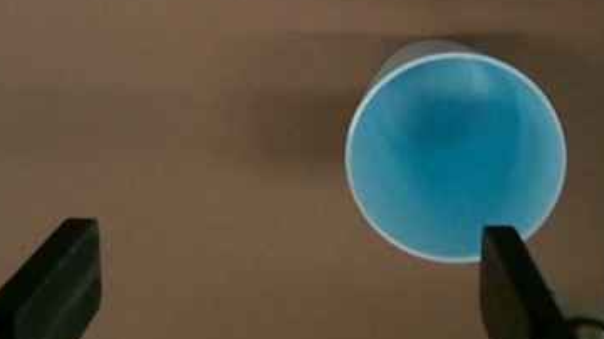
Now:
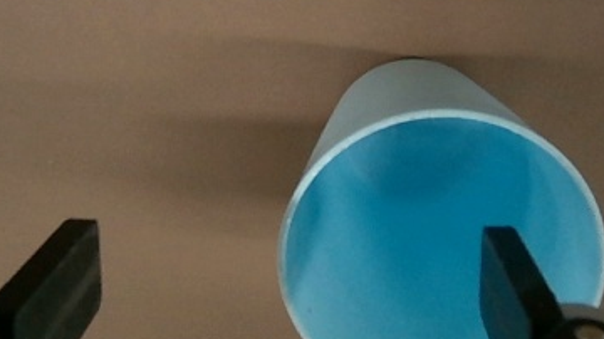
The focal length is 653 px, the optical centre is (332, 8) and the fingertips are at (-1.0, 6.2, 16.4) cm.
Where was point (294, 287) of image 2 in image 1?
[356, 187]
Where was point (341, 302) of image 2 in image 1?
[389, 205]
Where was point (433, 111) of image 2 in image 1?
[449, 54]
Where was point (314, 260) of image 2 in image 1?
[368, 175]
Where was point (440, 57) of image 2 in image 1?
[452, 36]
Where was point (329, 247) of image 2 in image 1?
[378, 169]
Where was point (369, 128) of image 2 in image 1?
[400, 70]
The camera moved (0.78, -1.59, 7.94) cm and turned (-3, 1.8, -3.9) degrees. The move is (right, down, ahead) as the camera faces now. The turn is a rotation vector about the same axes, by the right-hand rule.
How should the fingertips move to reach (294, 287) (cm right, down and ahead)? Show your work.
Same point in image 1: (356, 187)
Lens distortion: small
With the camera's turn undone = (356, 187) rotated by (3, -1.8, 3.9) degrees = (324, 151)
Disparity in y = 151 - 287 = -136 px
Pixels from centre = 151 - 8 = 143 px
Depth = (focal length × move down - pixels from centre × move ahead) / disparity = (653 × (-1.59) - 143 × 7.94) / (-136) = (-1038.27 - 1135.42) / (-136) = -2173.69 / (-136) = 16.0 cm
Right of the camera = (x - centre x) × depth / focal length = (294 - 332) × 16.0 / 653 = -0.9 cm
Down from the camera = (y - centre y) × depth / focal length = (287 - 8) × 16.0 / 653 = 6.8 cm
Offset = (right, down, depth) - fingertips = (-0.9, 6.8, 16.0) - (-1.0, 6.2, 16.4) = (0.1, 0.6, -0.4) cm
Between the fingers? yes
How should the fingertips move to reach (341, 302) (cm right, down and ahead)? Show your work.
Same point in image 1: (389, 205)
Lens distortion: small
With the camera's turn undone = (389, 205) rotated by (3, -1.8, 3.9) degrees = (356, 171)
Disparity in y = 171 - 302 = -131 px
Pixels from centre = 171 - 8 = 163 px
Depth = (focal length × move down - pixels from centre × move ahead) / disparity = (653 × (-1.59) - 163 × 7.94) / (-131) = (-1038.27 - 1294.22) / (-131) = -2332.49 / (-131) = 17.8 cm
Right of the camera = (x - centre x) × depth / focal length = (341 - 332) × 17.8 / 653 = 0.2 cm
Down from the camera = (y - centre y) × depth / focal length = (302 - 8) × 17.8 / 653 = 8.0 cm
Offset = (right, down, depth) - fingertips = (0.2, 8.0, 17.8) - (-1.0, 6.2, 16.4) = (1.2, 1.8, 1.4) cm
Between the fingers? no
